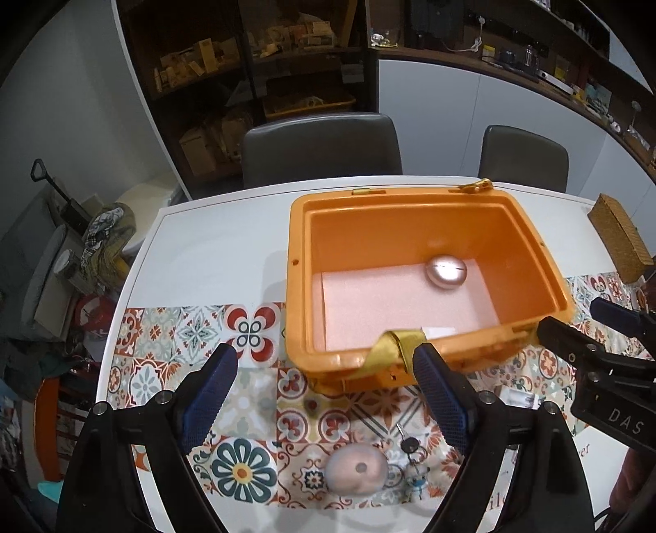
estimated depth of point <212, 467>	9 inches
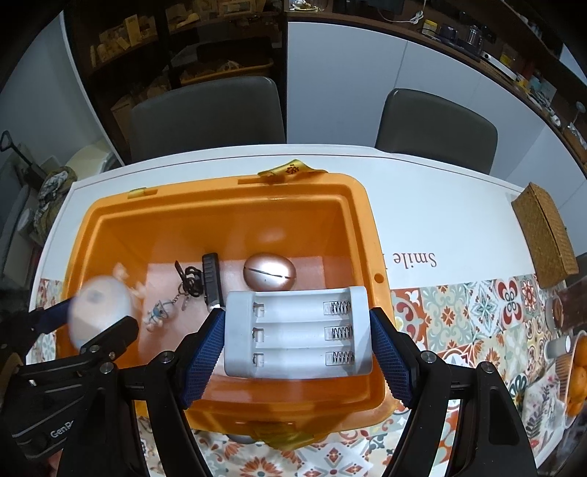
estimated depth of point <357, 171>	15 inches
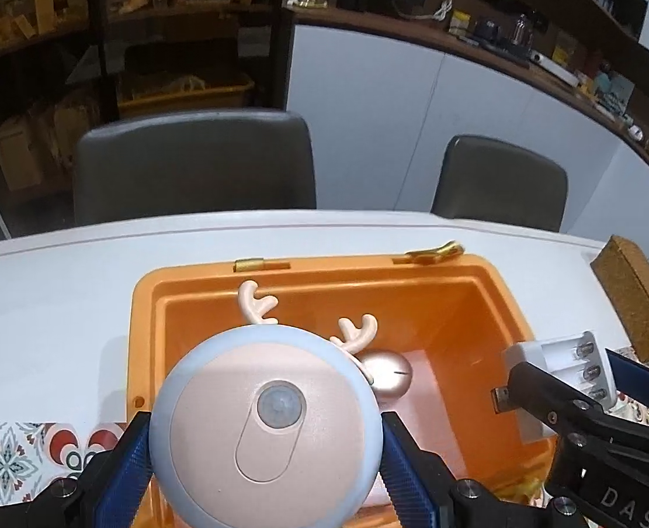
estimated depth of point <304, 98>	31 inches
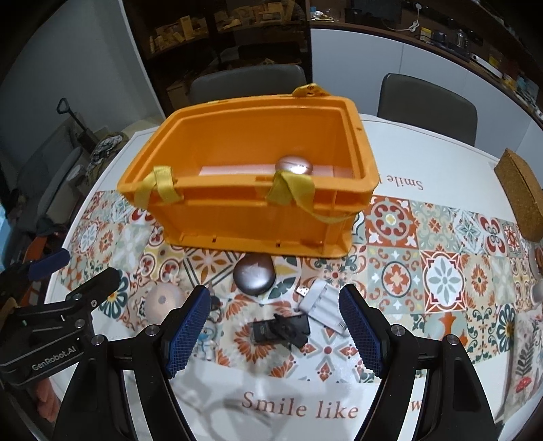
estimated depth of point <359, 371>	8 inches
